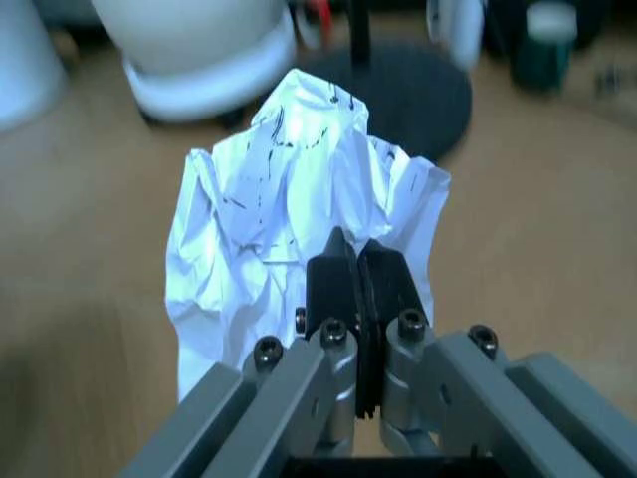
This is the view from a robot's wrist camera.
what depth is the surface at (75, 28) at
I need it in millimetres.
1209 mm

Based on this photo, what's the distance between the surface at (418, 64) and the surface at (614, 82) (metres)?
0.358 m

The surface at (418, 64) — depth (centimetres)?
64.2 cm

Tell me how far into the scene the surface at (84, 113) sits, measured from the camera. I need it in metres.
0.906 m

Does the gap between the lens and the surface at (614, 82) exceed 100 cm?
Nope

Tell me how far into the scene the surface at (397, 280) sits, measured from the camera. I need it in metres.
0.118 m

